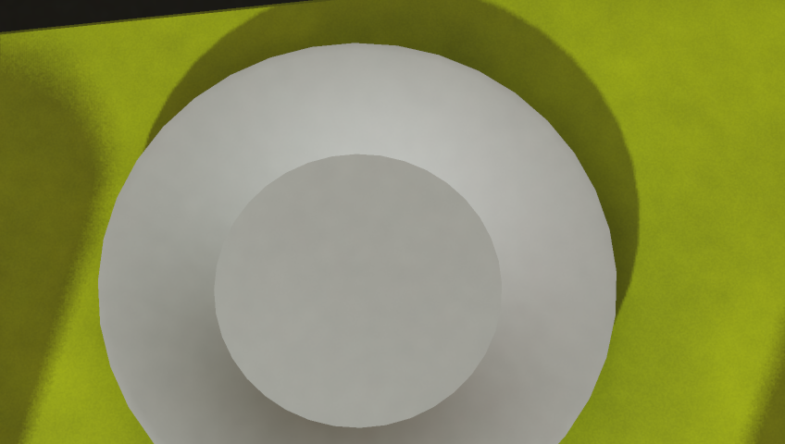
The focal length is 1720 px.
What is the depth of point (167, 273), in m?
0.578
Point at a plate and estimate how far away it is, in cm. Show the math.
Location: (357, 261)
Edges: (103, 243), (611, 243)
Apparent span = 611 - 103 = 508 px
Real span ≈ 17.1 cm
Depth = focal length · real span / apparent span = 1720 · 17.1 / 508 = 57.9 cm
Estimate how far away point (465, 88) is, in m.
0.599
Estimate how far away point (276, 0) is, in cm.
111.4
